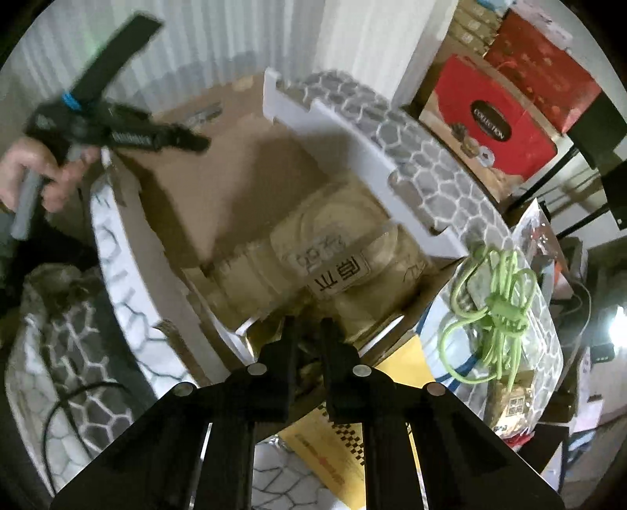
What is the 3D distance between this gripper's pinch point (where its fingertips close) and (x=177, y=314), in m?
0.081

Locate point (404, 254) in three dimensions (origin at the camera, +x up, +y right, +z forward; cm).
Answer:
(0.4, 5.4, 12.8)

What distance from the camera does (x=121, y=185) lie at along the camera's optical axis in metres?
0.146

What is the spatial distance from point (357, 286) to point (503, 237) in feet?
0.782

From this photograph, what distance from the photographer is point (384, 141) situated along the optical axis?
243mm

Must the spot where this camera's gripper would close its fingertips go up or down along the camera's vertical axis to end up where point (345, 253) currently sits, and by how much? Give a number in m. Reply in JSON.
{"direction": "up", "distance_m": 0.040}

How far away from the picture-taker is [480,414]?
0.517 ft

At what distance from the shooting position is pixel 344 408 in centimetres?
6.0

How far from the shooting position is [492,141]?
0.393 m

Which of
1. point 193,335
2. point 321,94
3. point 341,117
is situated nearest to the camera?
point 193,335

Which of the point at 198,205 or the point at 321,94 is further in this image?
the point at 321,94

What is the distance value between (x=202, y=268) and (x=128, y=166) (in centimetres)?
13.1

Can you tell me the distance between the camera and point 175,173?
0.670ft

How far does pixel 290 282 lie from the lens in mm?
119

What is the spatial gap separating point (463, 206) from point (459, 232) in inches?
1.52

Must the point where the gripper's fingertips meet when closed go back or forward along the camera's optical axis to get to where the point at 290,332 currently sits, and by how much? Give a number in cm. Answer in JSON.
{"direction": "back", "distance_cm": 2.8}

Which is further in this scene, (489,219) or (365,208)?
(489,219)

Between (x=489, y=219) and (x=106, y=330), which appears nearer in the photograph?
(x=106, y=330)

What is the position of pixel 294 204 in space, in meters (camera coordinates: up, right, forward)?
(0.047, -0.011, 0.202)

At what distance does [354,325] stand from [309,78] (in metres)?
0.339

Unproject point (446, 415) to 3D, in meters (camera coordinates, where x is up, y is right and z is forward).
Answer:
(-0.043, 0.039, 0.049)

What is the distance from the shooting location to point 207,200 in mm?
199

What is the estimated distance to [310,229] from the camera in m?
0.127

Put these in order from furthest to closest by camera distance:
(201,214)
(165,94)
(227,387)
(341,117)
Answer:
(165,94)
(201,214)
(341,117)
(227,387)

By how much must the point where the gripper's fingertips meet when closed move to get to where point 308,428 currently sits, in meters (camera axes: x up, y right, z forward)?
(-0.084, -0.001, 0.014)

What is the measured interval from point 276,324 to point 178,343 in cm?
5.5

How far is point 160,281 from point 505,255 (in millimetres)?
266
